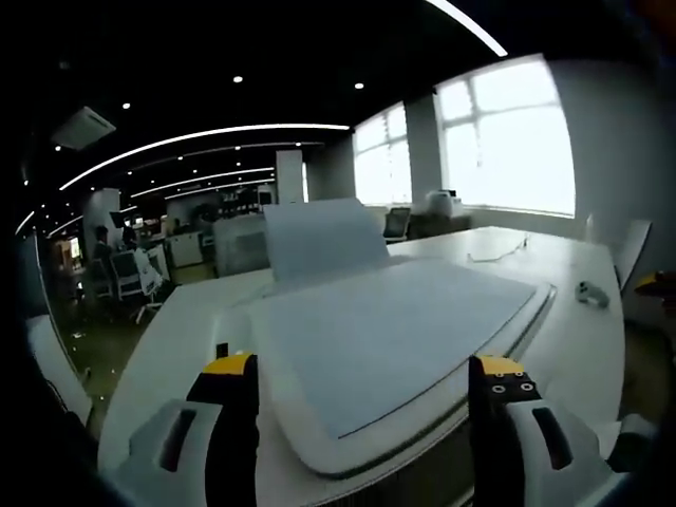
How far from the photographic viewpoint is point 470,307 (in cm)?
21.2

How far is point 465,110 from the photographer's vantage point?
211.6 centimetres

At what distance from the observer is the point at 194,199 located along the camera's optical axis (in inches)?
184.84

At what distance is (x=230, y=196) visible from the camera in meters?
5.000

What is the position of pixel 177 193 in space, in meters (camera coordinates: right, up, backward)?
(-4.737, 1.653, -4.422)

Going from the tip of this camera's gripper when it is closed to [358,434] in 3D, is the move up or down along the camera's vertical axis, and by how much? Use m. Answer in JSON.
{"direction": "down", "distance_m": 0.045}

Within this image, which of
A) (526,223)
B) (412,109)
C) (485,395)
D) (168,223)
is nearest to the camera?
(485,395)

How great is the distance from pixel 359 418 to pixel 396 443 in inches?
1.05

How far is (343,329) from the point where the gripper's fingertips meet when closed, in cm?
7.9

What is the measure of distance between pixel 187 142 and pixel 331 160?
385.8cm

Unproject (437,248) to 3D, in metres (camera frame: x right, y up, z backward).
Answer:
(0.429, 0.037, -1.116)

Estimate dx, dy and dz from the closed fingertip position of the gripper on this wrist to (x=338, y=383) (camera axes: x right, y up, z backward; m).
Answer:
(-0.009, -0.035, -0.007)

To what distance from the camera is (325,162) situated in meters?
5.978

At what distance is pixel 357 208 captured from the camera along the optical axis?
1.517 ft

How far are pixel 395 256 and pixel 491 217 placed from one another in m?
2.329

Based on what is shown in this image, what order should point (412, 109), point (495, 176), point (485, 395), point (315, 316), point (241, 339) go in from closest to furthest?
point (485, 395) < point (241, 339) < point (315, 316) < point (495, 176) < point (412, 109)

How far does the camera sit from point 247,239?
1.070 metres

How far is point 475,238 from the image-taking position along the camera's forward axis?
1328 millimetres

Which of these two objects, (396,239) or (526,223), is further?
(396,239)

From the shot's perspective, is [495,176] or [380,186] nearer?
[495,176]

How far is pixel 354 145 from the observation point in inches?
184.58

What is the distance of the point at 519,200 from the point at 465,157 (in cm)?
89.0

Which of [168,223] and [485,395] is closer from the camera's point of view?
[485,395]

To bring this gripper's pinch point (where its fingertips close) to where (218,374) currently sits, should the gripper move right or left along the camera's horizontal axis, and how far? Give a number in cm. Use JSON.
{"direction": "left", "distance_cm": 5.8}

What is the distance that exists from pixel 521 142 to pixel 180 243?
268.70 inches

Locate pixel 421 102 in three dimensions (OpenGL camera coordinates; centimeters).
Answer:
(97.0, 222.7, -261.3)

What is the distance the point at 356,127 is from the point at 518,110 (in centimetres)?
356.6
